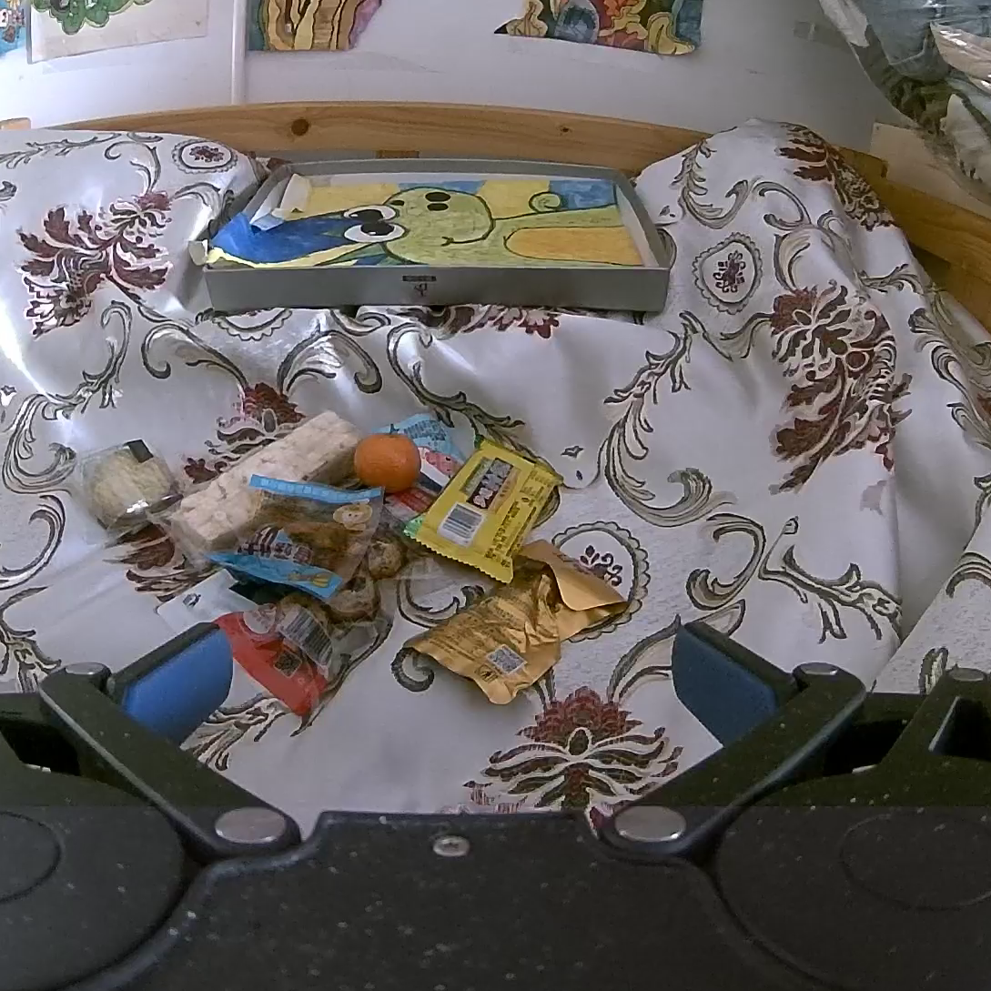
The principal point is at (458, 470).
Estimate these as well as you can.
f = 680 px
Express the location of the mandarin relative to the camera as a 3D vector in cm, with the axes being x right, y down, z forward.
Answer: [-3.4, -0.2, 36.3]
Estimate the offset from the camera to the round cracker pack in cm, expressed along x right, y down, z forward.
Answer: [-18.7, 0.9, 36.1]
Estimate where the gold pouch is relative to the camera in 3D, returning x, y, z in cm with axes x right, y down, z forward.
Answer: [3.1, 7.1, 29.5]
Relative to the camera, where is the long rice bar? Axes are x right, y down, z forward; units are cm.
Answer: [-9.8, -0.3, 38.1]
